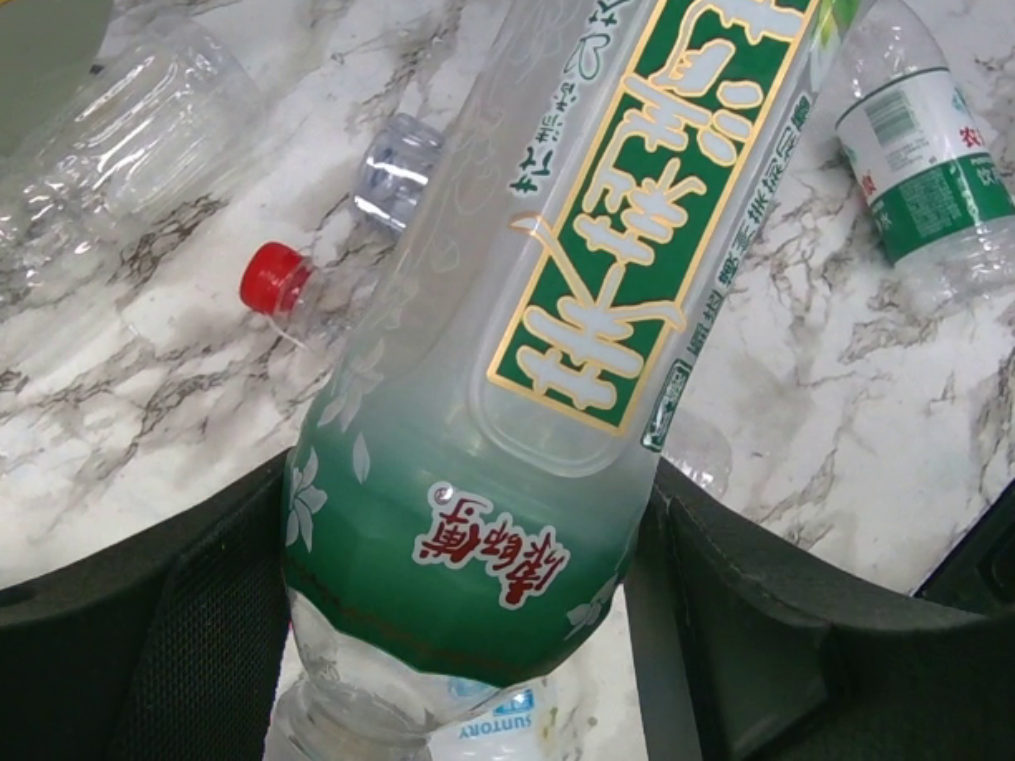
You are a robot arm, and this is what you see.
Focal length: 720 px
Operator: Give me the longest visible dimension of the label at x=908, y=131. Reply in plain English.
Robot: Tip to tip, the label at x=908, y=131 measures about 89 millimeters.
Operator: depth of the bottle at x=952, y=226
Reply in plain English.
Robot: The bottle at x=952, y=226 is at a depth of 375 millimeters.
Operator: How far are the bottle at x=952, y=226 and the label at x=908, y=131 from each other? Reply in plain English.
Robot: A straight line from the bottle at x=952, y=226 to the label at x=908, y=131 would be 58 millimeters long.
